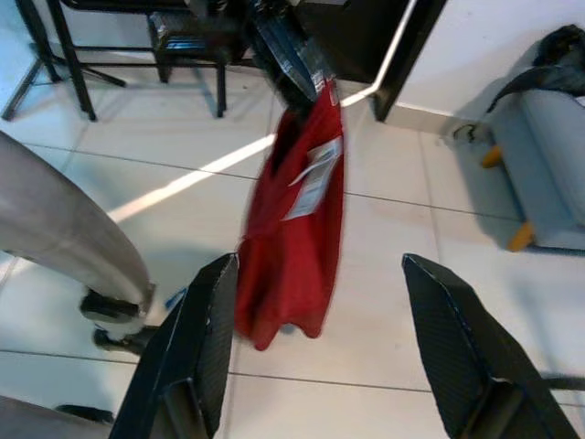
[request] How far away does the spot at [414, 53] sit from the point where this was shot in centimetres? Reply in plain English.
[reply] The spot at [414, 53] sits about 110.2 cm away.
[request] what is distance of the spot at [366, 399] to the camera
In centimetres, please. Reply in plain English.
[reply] Approximately 85.0 cm.
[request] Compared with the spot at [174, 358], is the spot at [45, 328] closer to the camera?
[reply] No.
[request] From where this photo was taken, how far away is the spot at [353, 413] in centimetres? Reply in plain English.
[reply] I'd say 83.4 cm.
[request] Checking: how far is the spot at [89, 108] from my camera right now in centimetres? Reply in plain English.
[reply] That's 109.7 cm.
